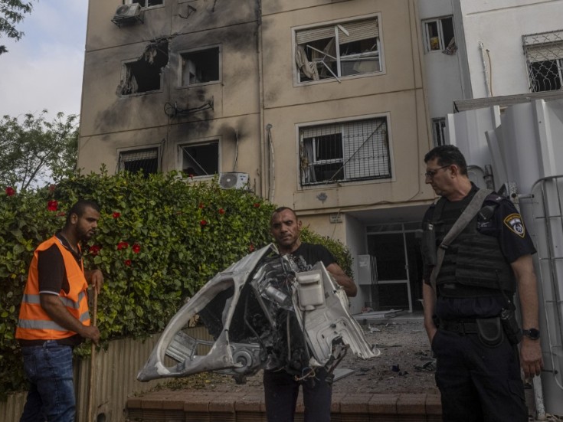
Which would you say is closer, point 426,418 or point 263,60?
point 426,418

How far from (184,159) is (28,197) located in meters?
11.6

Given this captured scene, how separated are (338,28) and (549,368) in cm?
1285

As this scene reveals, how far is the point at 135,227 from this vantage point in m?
4.63

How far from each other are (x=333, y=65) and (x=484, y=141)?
11.1 meters

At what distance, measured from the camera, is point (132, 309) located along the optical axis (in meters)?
4.67

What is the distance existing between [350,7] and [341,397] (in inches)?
505

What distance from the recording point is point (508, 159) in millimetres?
3696

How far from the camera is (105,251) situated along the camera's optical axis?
4.37 meters

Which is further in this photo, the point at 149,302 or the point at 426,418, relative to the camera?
the point at 149,302

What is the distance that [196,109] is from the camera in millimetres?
15032

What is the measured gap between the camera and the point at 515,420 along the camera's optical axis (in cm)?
247

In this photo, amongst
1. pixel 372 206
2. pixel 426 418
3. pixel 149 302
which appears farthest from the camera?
pixel 372 206

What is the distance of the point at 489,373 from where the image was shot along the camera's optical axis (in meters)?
2.50

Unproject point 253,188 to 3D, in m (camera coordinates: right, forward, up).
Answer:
(-0.85, 14.04, 0.66)

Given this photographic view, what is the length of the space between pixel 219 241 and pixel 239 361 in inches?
143

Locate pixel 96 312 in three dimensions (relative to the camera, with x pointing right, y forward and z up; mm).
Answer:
(-1473, 3706, -803)

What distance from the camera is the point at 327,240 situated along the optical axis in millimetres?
11538

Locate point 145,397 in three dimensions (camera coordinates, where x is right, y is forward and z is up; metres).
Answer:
(-1.38, 4.73, -1.89)

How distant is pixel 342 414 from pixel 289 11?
13.4 metres

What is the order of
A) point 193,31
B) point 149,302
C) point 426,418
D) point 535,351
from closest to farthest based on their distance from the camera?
1. point 535,351
2. point 426,418
3. point 149,302
4. point 193,31

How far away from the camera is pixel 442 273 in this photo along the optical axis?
277cm
